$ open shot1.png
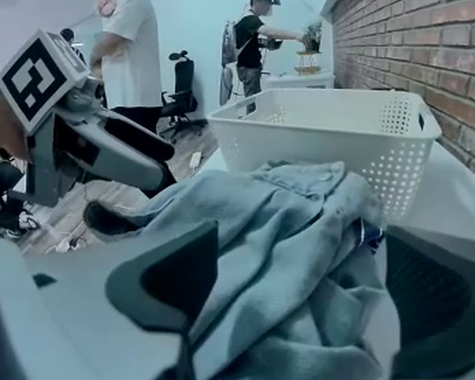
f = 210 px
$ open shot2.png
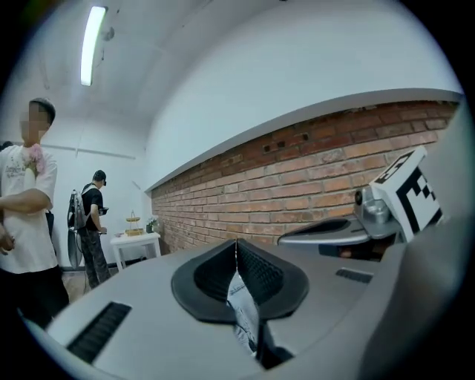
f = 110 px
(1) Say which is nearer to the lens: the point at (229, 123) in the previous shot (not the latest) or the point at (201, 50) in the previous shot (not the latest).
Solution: The point at (229, 123) in the previous shot (not the latest).
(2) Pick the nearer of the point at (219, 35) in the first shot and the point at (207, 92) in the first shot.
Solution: The point at (219, 35) in the first shot.
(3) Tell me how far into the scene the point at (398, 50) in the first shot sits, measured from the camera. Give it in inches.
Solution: Approximately 18.8 in.
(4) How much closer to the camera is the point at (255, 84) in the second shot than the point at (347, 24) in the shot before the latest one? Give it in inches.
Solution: 26.8 in.
